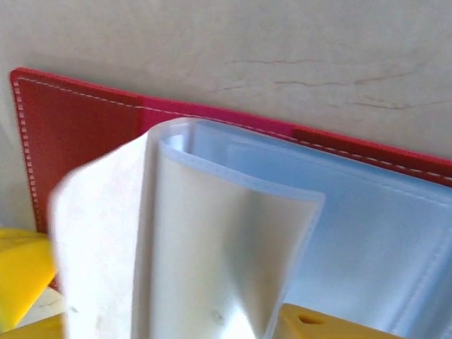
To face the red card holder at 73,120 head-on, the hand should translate 0.040 m left and 0.043 m up.
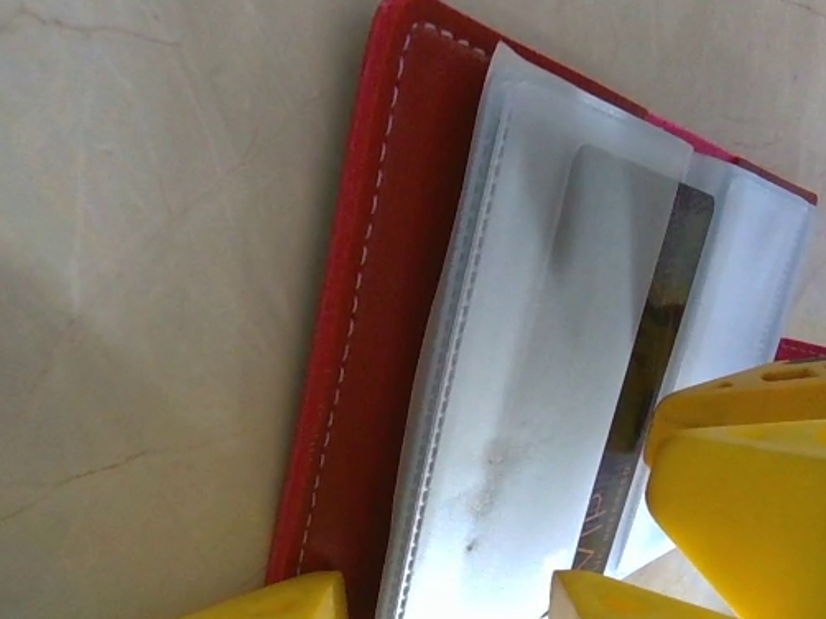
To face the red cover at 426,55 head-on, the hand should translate 0.002 m left and 0.072 m up.
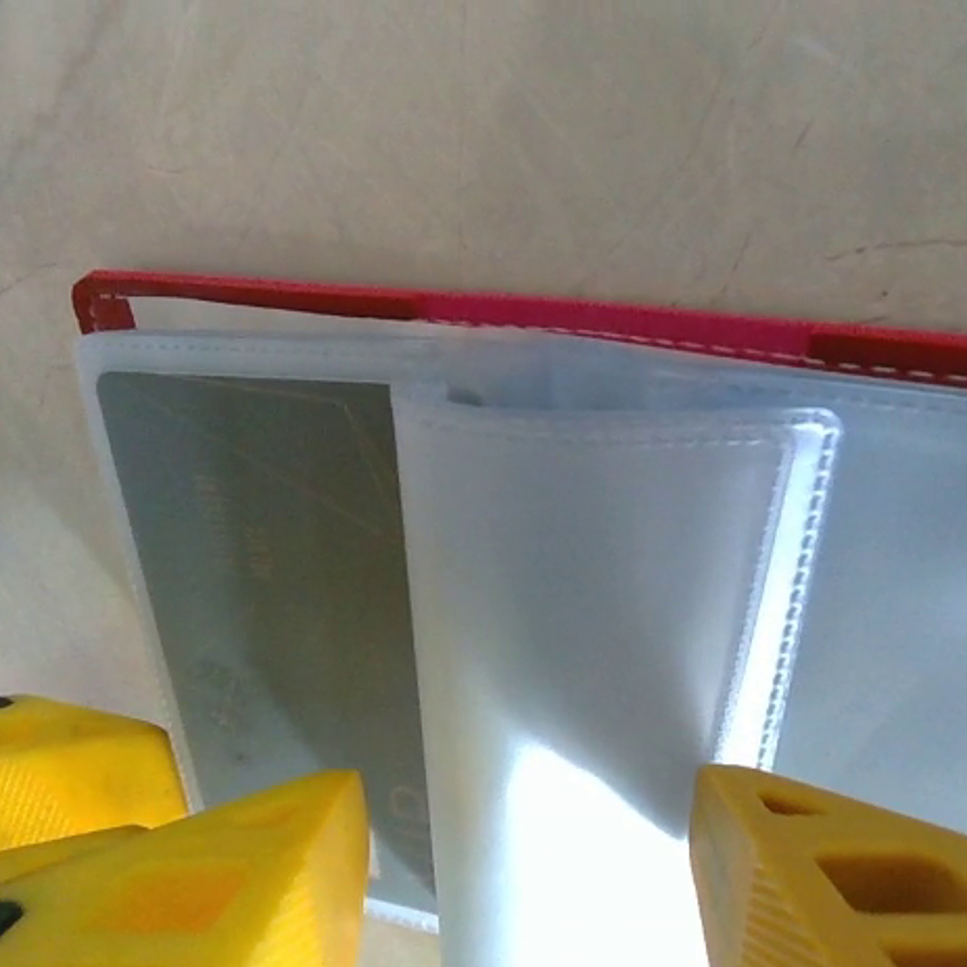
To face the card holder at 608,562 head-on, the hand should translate 0.008 m right and 0.033 m up.
